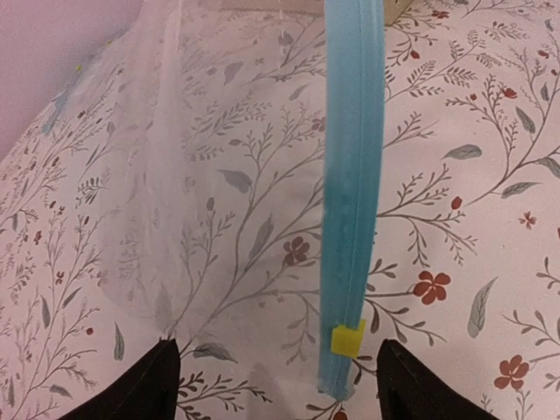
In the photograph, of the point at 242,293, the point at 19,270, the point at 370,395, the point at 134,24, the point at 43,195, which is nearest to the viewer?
the point at 370,395

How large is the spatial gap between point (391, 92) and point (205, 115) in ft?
0.48

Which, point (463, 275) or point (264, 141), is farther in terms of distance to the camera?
point (264, 141)

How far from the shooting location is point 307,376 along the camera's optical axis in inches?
5.02

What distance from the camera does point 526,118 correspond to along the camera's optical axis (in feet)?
0.48

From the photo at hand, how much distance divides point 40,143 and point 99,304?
32.4 centimetres

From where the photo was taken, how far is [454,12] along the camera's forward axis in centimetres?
21.2

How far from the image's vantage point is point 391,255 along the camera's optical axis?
0.14 metres

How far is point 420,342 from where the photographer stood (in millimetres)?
119

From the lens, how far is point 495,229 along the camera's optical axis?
0.422ft

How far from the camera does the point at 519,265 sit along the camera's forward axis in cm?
11.6

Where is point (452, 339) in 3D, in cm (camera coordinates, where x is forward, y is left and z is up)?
(11.4, -8.2, -6.3)

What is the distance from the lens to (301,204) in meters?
0.17

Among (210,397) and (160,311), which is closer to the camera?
(210,397)

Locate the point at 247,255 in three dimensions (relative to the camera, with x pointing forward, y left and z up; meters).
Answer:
(0.166, 0.017, -0.028)

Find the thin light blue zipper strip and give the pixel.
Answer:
[350,175]

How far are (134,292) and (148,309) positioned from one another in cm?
1.8

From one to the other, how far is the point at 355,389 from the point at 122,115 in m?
0.32
